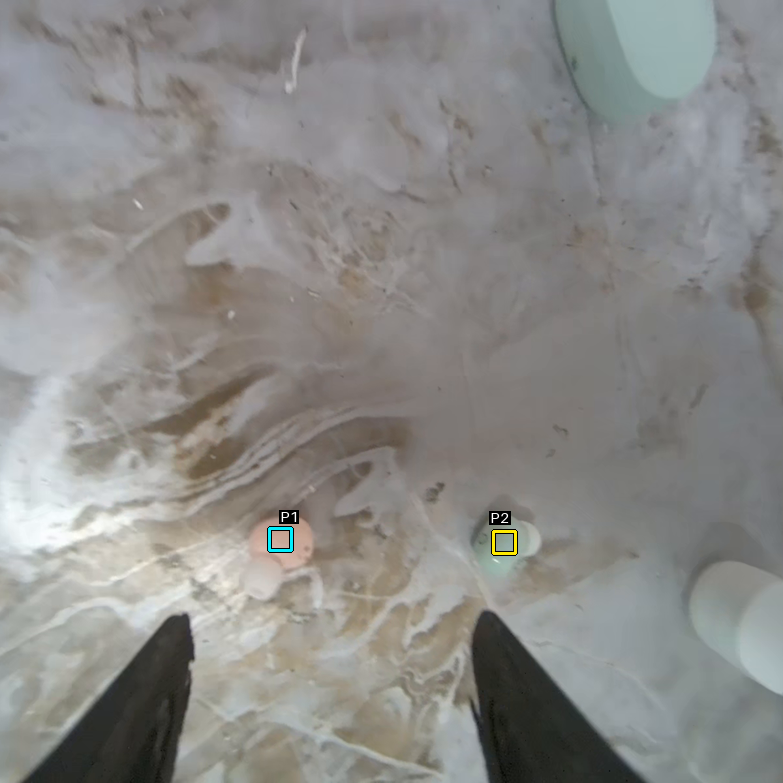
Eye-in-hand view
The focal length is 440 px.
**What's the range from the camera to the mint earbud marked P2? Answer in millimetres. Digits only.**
162

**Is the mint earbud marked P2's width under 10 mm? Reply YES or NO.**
NO

